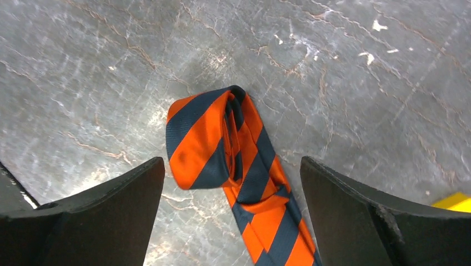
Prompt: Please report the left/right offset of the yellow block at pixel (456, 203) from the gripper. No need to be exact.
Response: Right by 18 cm

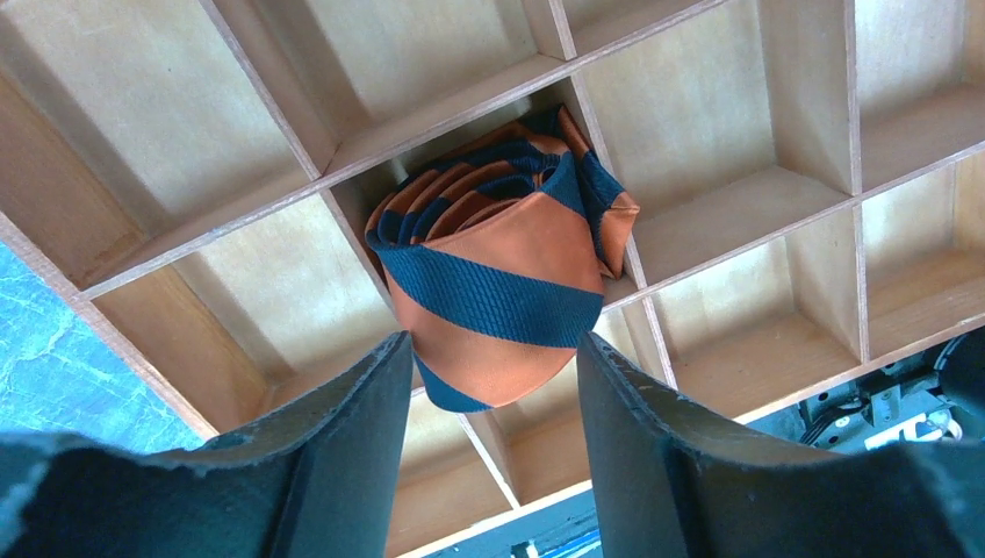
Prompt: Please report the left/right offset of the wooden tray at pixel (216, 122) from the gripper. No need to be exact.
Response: Left by 10 cm

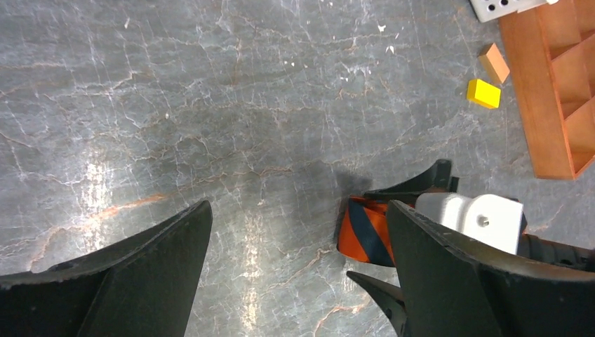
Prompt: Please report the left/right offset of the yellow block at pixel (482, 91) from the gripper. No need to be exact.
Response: Right by 23 cm

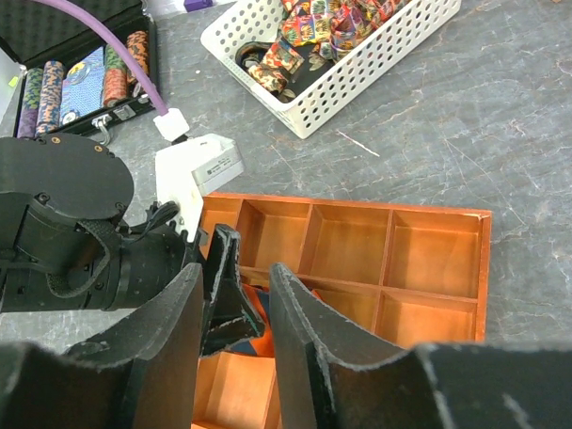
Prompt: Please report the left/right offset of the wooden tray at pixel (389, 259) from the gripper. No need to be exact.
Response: Right by 16 cm

